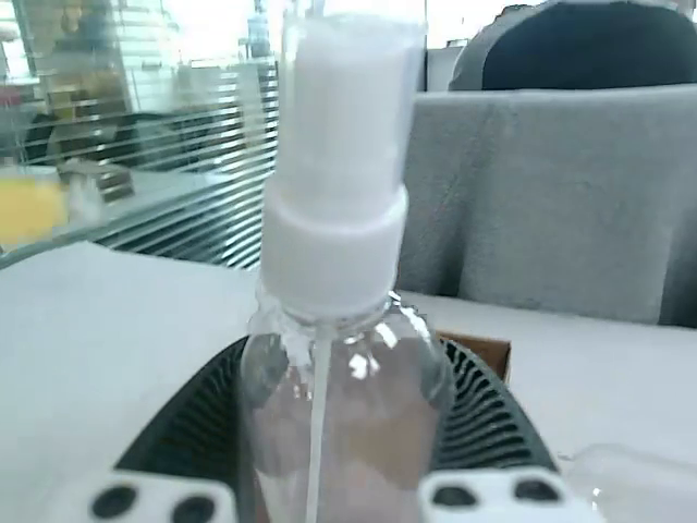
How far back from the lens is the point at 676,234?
46.2 cm.

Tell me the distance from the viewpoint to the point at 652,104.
42.5 cm.

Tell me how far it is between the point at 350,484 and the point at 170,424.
4.0 cm.

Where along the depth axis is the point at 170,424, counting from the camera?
9.3 cm.

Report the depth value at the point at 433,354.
11.0 cm.

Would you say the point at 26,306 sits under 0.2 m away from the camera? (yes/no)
No.

